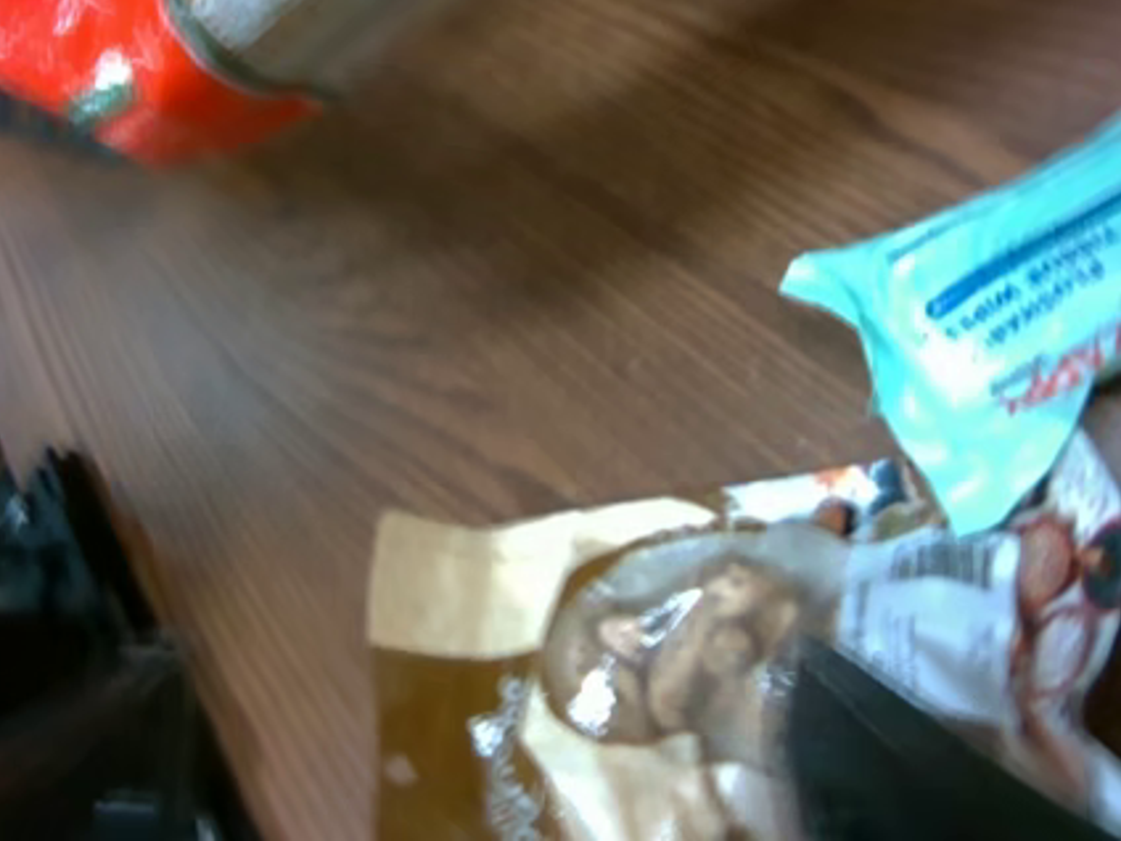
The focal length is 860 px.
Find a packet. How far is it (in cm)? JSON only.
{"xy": [582, 630], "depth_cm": 25.3}
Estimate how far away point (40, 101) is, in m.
0.192
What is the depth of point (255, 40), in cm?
17.2
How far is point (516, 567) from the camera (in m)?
0.295
